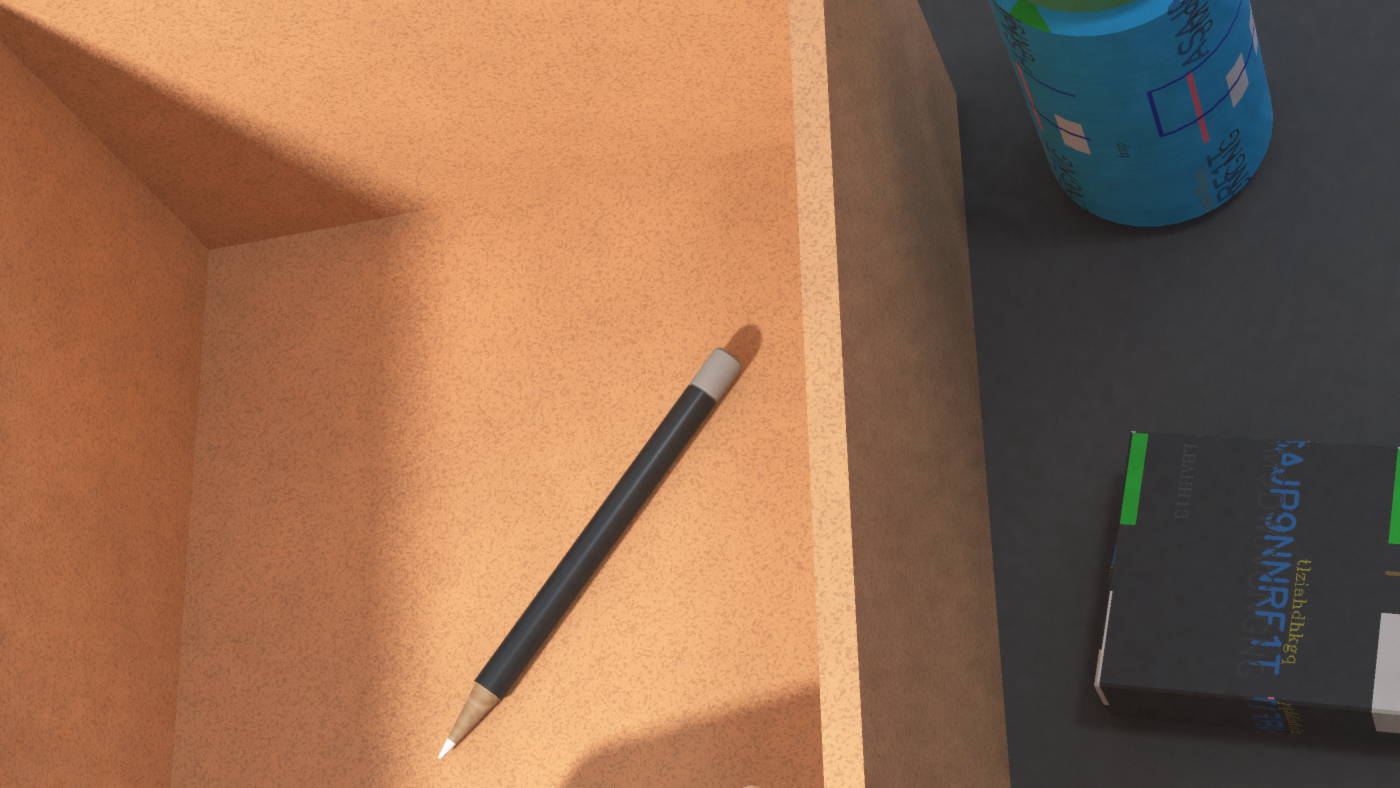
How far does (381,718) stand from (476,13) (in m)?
0.207

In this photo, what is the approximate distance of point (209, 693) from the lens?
778 millimetres

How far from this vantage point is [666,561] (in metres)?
0.750

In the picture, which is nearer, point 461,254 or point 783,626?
point 783,626

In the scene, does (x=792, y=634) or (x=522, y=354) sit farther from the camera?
(x=522, y=354)

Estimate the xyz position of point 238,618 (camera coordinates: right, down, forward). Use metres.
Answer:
(-0.141, 0.068, 0.786)

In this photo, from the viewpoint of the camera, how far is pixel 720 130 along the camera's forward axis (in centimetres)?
79.1

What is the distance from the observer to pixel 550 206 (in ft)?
2.675

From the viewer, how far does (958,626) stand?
65.5cm

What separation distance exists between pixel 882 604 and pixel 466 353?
26.5 centimetres

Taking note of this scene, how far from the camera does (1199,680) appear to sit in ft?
2.172

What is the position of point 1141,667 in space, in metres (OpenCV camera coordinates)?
(0.115, 0.071, 0.668)

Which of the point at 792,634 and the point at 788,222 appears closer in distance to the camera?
the point at 792,634

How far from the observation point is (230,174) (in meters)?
0.808

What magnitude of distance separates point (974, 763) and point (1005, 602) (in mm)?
79

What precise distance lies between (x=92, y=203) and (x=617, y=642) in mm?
208

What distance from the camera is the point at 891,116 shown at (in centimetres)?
67.5

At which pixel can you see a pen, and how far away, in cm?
[596,541], 74.9 cm
